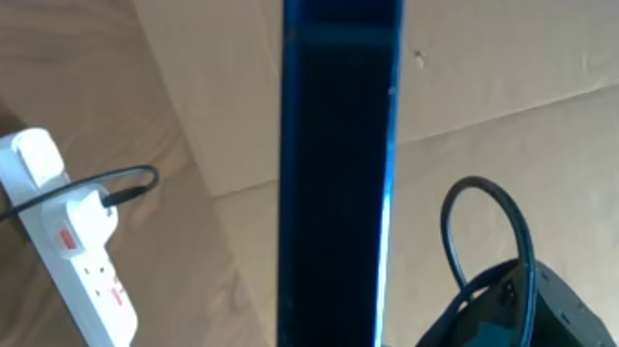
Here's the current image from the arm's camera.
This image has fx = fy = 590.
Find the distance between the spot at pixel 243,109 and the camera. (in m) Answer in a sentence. From the viewpoint of this photo, the spot at pixel 243,109 is 0.907m away.
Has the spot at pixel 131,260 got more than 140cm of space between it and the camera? no
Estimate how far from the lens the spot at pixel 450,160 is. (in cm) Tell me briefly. The depth of the spot at pixel 450,160 is 88.2cm.
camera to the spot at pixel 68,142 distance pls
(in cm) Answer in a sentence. The spot at pixel 68,142 appears at a camera distance of 59.2cm.
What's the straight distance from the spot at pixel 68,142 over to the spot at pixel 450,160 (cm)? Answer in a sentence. Taking depth into account, the spot at pixel 68,142 and the spot at pixel 450,160 are 53.3cm apart.
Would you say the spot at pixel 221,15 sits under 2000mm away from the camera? yes
